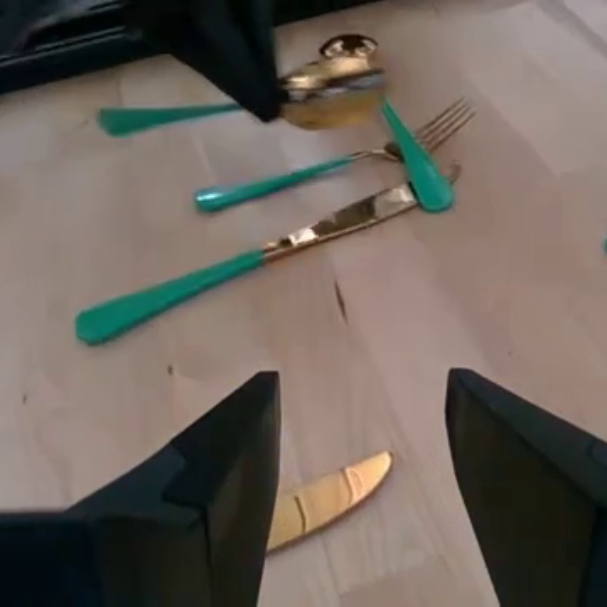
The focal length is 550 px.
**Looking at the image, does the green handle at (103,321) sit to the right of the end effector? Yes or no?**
No.

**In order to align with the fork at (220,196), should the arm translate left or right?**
Left, I think.

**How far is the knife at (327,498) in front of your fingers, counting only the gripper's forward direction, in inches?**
3.0 in forward.

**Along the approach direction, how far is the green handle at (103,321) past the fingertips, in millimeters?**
156 mm in the pointing direction.

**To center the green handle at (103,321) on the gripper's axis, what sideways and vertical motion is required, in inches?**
It's 4.6 in left and 1.9 in down.

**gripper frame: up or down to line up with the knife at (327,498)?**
Shift down.

